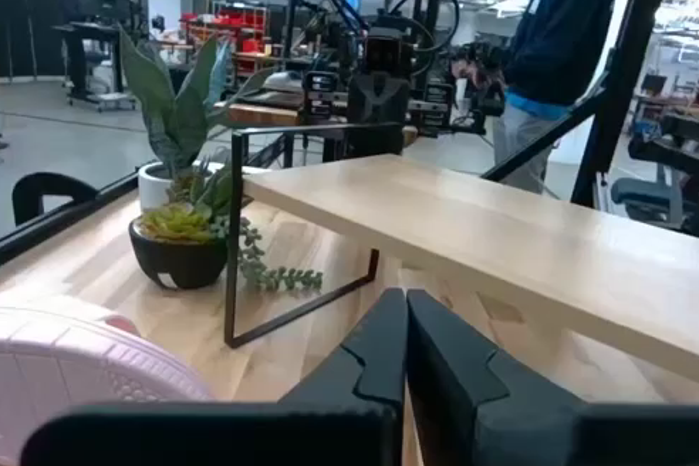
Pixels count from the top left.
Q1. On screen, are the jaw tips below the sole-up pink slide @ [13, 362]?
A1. no

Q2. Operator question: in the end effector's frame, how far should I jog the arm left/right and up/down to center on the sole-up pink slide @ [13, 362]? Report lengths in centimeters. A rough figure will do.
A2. 19 cm to the left, then 9 cm down

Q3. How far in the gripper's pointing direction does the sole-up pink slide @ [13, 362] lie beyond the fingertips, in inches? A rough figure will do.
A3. 4 in

